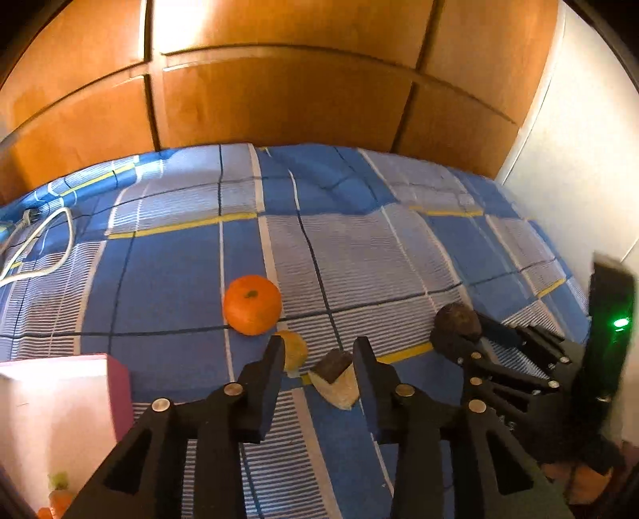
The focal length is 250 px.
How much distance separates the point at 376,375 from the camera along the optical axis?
8.6 cm

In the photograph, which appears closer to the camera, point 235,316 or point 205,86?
point 235,316

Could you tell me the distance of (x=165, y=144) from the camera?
0.264m

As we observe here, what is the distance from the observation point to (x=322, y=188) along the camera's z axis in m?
0.267

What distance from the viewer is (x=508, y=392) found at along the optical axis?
0.095 m

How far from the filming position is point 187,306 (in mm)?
166

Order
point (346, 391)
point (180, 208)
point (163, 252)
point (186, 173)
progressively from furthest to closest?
point (186, 173), point (180, 208), point (163, 252), point (346, 391)

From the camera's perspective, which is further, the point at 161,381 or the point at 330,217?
the point at 330,217

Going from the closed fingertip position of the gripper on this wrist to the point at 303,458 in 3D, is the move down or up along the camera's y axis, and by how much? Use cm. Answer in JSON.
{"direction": "down", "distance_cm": 7.3}

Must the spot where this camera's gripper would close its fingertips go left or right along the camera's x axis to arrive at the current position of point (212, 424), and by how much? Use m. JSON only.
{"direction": "left", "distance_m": 0.030}

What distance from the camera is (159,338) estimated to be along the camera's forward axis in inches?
5.76

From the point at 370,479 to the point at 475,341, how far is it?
0.433 ft

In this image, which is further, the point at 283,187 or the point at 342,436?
the point at 283,187

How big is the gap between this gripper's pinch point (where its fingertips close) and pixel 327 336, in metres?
0.043

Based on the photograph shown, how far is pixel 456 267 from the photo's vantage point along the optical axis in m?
0.236

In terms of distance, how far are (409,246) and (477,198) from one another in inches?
9.56

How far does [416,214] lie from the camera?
0.822 feet

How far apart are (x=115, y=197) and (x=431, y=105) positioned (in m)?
0.507

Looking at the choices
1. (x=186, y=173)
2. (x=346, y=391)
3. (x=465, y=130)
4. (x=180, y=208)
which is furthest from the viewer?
(x=465, y=130)

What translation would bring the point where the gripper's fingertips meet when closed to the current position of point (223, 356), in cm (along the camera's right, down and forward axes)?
(-6.3, 1.8, 2.0)

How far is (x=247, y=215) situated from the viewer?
0.744 feet

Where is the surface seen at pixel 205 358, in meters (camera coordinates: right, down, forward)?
(-0.074, 0.054, 0.147)

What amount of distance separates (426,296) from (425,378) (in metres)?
0.076

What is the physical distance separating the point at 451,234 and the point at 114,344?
0.363m

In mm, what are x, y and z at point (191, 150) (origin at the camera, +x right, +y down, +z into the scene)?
(-168, -171, 267)

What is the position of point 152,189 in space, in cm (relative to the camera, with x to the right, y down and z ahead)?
(-19.3, -10.5, 22.7)

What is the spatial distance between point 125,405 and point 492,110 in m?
0.699
